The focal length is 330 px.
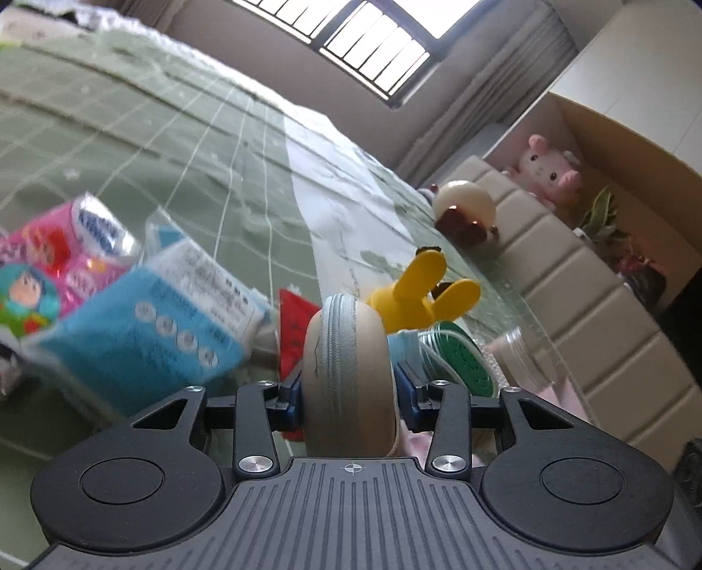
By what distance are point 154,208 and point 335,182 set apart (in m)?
0.422

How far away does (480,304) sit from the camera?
2.193ft

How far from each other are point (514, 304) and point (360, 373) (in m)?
0.975

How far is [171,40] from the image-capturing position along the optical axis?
2.340 feet

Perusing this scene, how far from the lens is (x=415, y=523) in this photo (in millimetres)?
44

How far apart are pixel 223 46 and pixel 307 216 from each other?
1829 mm

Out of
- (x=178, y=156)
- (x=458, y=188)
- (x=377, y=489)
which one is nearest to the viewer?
(x=377, y=489)

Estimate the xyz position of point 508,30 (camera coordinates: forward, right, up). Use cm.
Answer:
(160.4, 110.6, 184.6)

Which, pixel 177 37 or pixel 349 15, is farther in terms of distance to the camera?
pixel 349 15

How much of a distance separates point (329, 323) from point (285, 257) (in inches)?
6.82

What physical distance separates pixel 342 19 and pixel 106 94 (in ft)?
6.386

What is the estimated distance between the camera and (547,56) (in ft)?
5.367

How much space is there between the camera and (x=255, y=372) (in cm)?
18.2

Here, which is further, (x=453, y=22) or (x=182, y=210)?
(x=453, y=22)

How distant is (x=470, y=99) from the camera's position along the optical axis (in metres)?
1.865

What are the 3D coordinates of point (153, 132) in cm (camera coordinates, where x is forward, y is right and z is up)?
(27.8, -21.7, 16.9)

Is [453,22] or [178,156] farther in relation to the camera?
[453,22]

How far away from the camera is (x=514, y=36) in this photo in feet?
5.173

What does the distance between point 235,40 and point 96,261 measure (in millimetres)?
2024

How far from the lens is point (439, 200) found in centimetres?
106.5

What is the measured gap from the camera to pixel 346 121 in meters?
1.962

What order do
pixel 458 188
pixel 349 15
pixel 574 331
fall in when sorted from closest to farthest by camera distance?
1. pixel 574 331
2. pixel 458 188
3. pixel 349 15

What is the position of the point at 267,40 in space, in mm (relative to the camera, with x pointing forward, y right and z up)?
(1485, -506, 1464)
